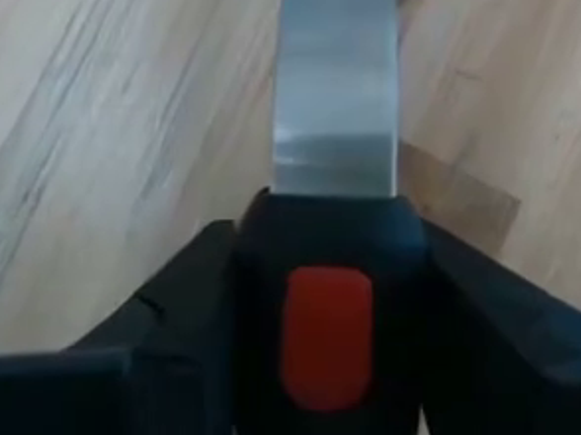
- From the image, estimate how long the red inset really is. Use inches.
- around 0.7 inches
- Does the red inset have a width larger than 1 inch?
- no
- distance from camera to the steel shank (inches)?
- around 3.7 inches
- If I'm looking through this camera, how far away is the red inset (inches)?
- around 3.2 inches
